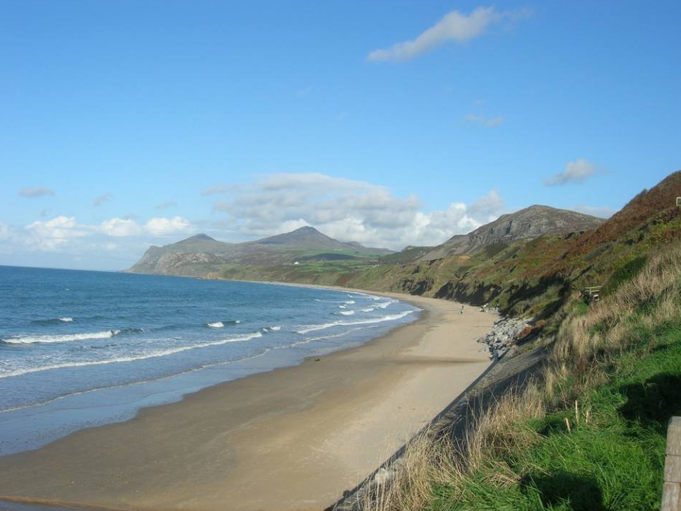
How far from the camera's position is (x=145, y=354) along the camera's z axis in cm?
2506

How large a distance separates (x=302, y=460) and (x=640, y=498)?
704 cm

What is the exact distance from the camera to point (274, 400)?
16.0 m

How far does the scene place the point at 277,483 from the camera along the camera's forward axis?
9.38 m

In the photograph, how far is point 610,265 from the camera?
20430 mm

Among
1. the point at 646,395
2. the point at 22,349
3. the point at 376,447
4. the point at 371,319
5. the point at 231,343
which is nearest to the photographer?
the point at 646,395

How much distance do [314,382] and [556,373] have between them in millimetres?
10758

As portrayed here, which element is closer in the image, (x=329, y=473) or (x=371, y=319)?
(x=329, y=473)

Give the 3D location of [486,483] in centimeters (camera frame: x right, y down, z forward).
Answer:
(134, 210, 515)

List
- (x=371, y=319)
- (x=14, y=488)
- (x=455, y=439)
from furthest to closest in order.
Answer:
1. (x=371, y=319)
2. (x=14, y=488)
3. (x=455, y=439)

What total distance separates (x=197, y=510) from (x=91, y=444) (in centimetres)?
436

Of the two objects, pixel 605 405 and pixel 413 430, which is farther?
pixel 413 430

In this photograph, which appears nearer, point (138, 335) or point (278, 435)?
point (278, 435)

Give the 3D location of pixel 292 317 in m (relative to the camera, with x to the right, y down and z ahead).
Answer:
(-4.23, 5.50, 49.14)

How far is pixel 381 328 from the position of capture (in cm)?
4004

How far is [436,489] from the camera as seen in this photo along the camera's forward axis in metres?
5.30

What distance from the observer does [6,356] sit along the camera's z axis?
23007mm

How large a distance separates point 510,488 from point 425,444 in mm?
1407

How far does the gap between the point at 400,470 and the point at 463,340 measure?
25161 mm

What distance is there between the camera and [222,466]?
33.7 ft

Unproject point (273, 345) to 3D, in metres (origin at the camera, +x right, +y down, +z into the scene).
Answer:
(-3.62, 4.82, 29.92)

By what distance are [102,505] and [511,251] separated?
75832 millimetres

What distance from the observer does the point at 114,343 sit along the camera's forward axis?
28329 mm
